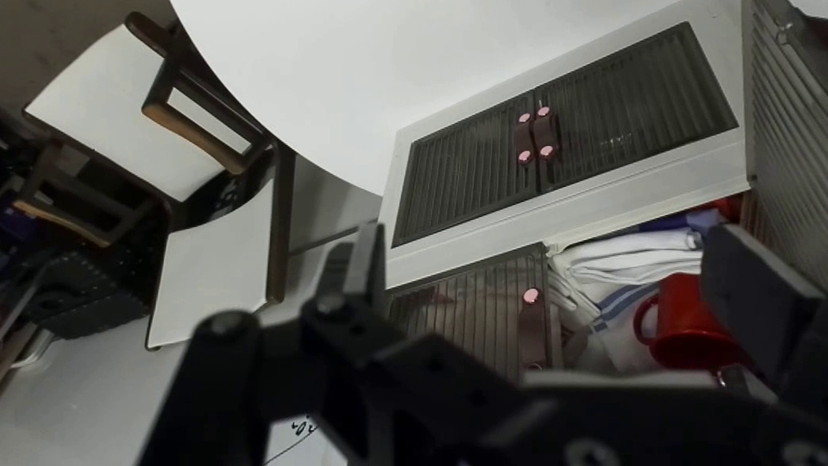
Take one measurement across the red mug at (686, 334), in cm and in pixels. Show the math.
True span: about 8.6 cm
Edges: (660, 289), (706, 369)
Span in pixels = sqrt((706 - 660)^2 + (369 - 289)^2) = 92 px
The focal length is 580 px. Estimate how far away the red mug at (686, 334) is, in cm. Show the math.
Distance = focal length * true span / span in pixels = 580 * 8.6 / 92 = 54.2 cm
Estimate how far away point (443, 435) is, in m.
0.082
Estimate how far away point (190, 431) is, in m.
0.083
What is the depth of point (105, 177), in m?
1.775
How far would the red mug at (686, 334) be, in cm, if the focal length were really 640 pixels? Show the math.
Distance = focal length * true span / span in pixels = 640 * 8.6 / 92 = 59.8 cm
